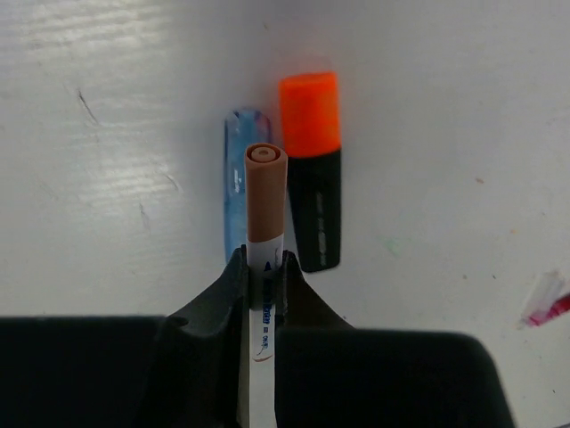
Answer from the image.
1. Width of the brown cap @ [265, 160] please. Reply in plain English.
About 0.01 meters across.
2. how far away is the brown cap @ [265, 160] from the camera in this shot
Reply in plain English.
0.10 meters or so.
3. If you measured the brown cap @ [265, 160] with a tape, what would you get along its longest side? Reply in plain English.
It comes to about 0.03 meters.
